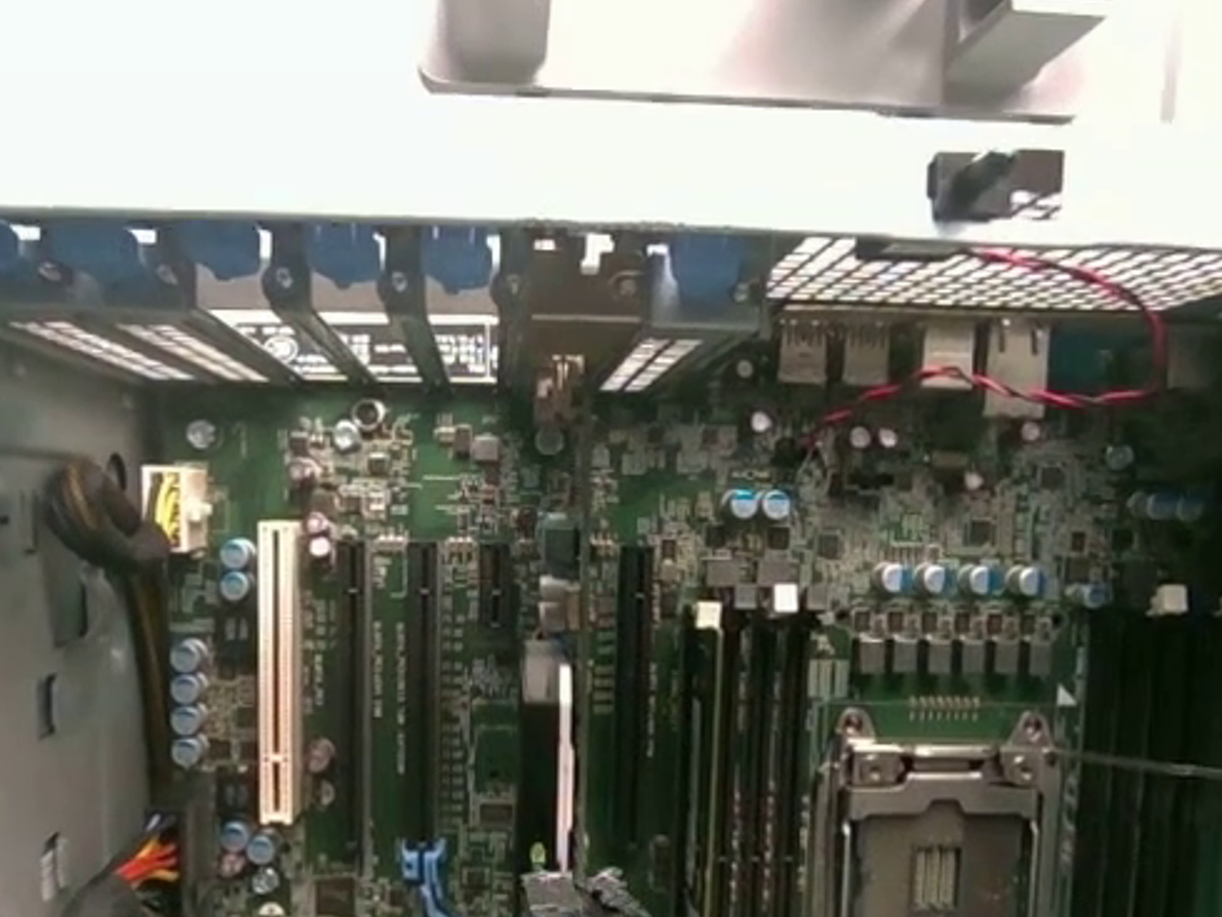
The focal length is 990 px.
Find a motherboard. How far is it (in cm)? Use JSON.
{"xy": [723, 650], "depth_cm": 28.6}
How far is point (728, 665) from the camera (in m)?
0.287
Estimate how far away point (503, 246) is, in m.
0.171
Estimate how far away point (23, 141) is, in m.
0.131
